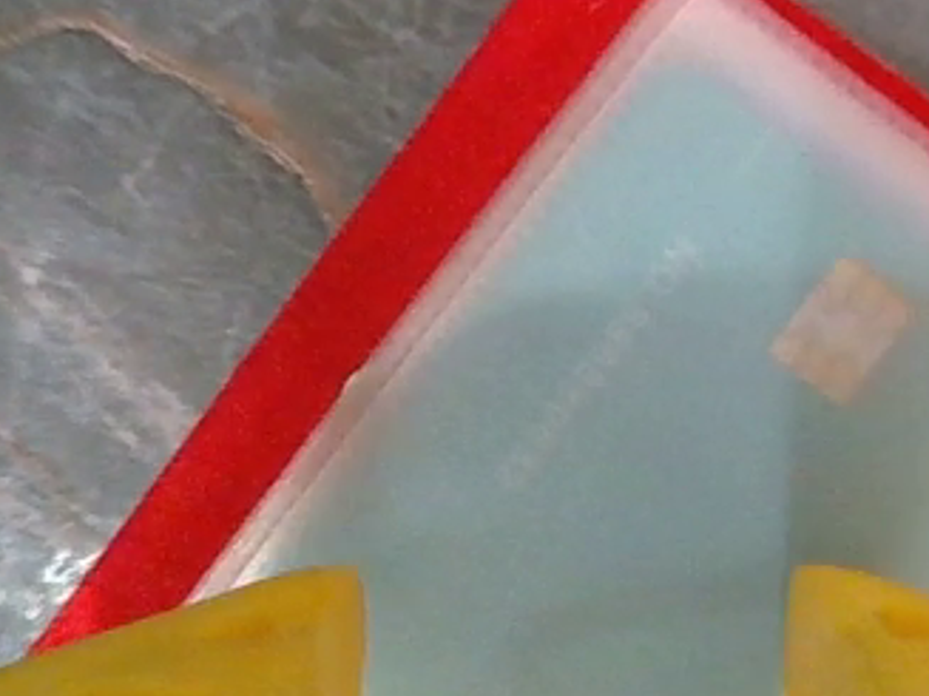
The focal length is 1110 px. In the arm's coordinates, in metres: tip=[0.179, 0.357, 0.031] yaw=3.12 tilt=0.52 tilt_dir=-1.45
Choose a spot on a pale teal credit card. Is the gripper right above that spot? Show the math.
Pale teal credit card: at (791, 356)
Going straight down, the gripper lands at: (583, 602)
Gap right in the image ≈ 0.019 m
Gap up in the image ≈ 0.022 m
Image right, in the arm's axes = (cos(yaw), sin(yaw)) = (cos(3.12), sin(3.12)) = (-1.000, 0.022)
Image up, in the arm's axes = (-sin(yaw), cos(yaw)) = (-0.022, -1.000)
Move = gap right × image right + gap up × image up = 0.019 × (-1.000, 0.022) + 0.022 × (-0.022, -1.000) = (-0.019, -0.022) m
Target = tip + move = (0.179, 0.357) + (-0.019, -0.022) = (0.160, 0.335) m
Length of the move = √((-0.019)² + (-0.022)²) = 0.029 m
Lined up (within 0.02 m)? 0.029 ≥ 0.02, so no
